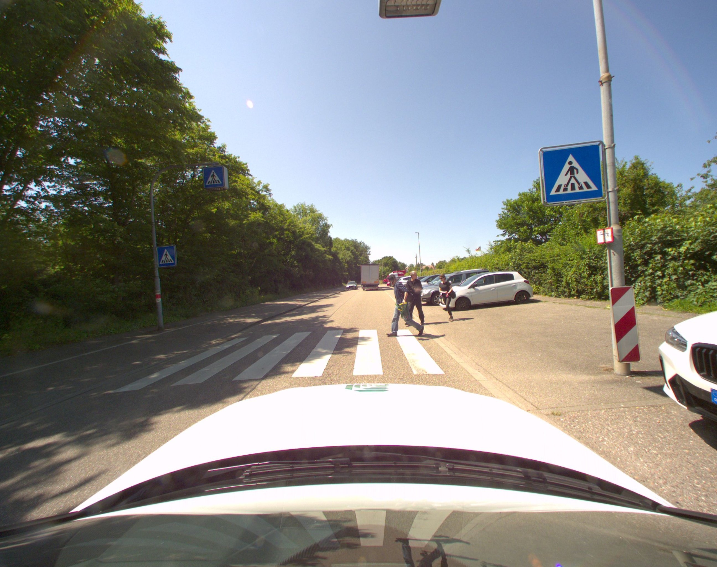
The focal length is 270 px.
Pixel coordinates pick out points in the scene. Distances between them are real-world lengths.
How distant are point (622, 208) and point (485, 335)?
36.0 ft

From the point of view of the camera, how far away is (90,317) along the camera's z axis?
32.4 ft

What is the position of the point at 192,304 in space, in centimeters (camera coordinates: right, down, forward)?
(-977, 130, 1537)

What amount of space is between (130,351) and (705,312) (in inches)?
428

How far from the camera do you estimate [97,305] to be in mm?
10172

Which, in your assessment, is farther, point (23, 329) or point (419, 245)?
point (419, 245)

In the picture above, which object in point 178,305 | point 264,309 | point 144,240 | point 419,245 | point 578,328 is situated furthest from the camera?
point 419,245

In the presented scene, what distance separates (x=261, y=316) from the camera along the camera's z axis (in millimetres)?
13304

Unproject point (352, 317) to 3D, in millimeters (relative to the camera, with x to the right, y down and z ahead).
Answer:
(-471, 1480, 11131)

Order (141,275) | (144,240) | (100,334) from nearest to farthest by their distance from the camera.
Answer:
(100,334) < (144,240) < (141,275)

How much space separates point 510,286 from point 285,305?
14449mm

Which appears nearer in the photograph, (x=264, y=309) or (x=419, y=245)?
(x=264, y=309)

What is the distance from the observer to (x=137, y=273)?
1181 centimetres

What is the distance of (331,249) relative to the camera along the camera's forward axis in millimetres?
70084

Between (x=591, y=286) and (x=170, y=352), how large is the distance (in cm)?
1407

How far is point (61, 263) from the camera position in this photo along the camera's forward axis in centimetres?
1518

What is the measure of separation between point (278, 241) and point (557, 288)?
107ft

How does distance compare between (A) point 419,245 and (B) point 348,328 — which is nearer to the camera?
(B) point 348,328

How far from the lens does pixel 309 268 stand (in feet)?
154

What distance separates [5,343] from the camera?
306 inches

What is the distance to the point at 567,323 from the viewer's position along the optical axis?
22.6ft

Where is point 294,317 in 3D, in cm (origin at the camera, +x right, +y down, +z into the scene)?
(-330, 168, 1285)

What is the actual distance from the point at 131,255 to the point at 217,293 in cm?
570
